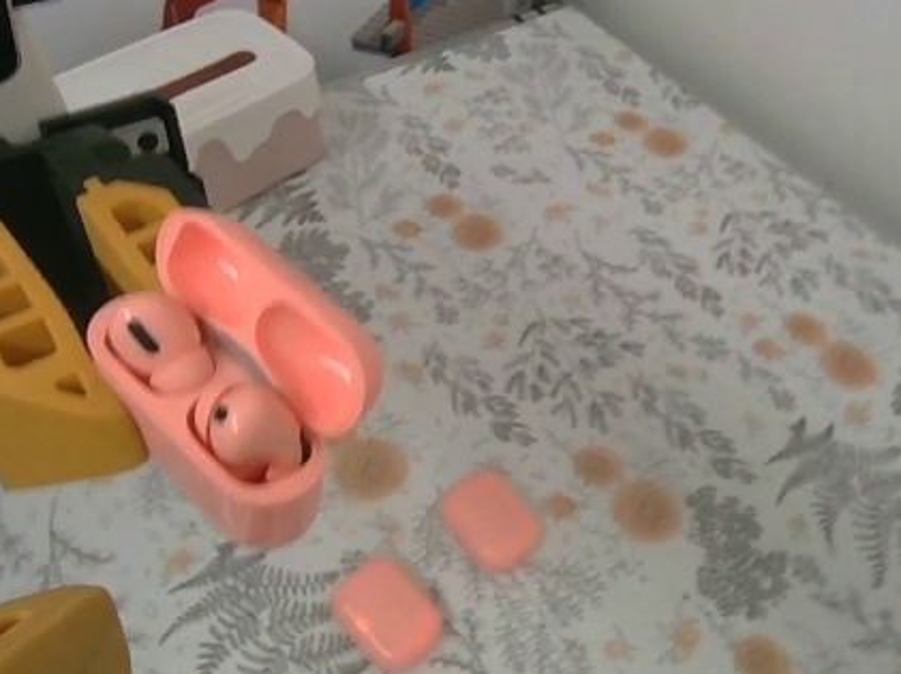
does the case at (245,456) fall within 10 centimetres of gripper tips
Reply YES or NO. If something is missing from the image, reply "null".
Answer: YES.
